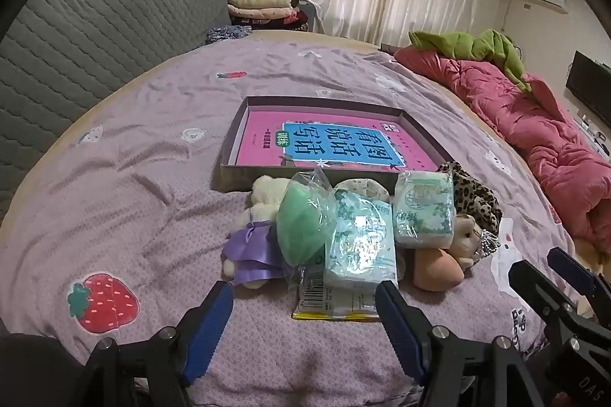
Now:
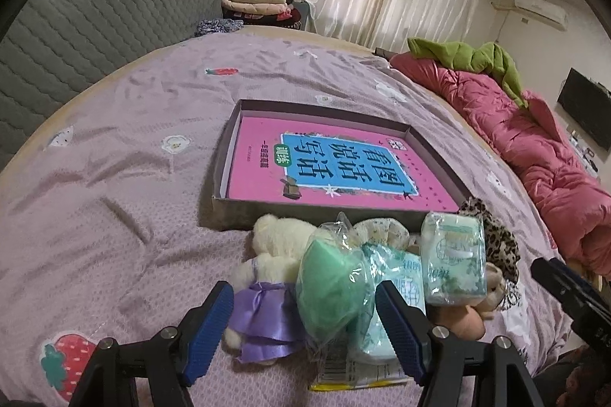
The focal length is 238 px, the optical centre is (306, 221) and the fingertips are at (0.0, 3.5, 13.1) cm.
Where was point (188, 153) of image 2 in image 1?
[203, 142]
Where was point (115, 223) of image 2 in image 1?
[144, 192]
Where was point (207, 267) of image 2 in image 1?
[216, 219]
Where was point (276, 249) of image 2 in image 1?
[268, 199]
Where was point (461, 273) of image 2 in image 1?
[427, 215]
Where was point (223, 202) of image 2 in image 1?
[229, 168]
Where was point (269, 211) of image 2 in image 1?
[266, 173]
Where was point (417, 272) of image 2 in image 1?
[385, 215]
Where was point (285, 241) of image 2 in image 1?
[275, 194]
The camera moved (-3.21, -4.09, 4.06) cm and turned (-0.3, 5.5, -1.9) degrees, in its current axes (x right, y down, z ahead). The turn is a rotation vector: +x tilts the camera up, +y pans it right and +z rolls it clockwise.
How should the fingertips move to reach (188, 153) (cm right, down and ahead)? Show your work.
Match in image 1: (203, 142)
Lens distortion: too large to triangulate
Depth by eye ≈ 24.9 cm
Right of the camera ≈ -13.9 cm
Down from the camera ≈ -8.0 cm
Offset = (right, down, depth) - fingertips = (-13.9, -8.0, 24.9) - (0.0, 3.5, 13.1) = (-13.9, -11.5, 11.8) cm
Would the fingertips close on that exact spot? no
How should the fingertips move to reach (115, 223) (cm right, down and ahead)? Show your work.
Match in image 1: (144, 192)
Lens distortion: too large to triangulate
Depth by eye ≈ 15.9 cm
Right of the camera ≈ -16.7 cm
Down from the camera ≈ 0.1 cm
Offset = (right, down, depth) - fingertips = (-16.7, 0.1, 15.9) - (0.0, 3.5, 13.1) = (-16.7, -3.4, 2.8) cm
Would the fingertips close on that exact spot? no
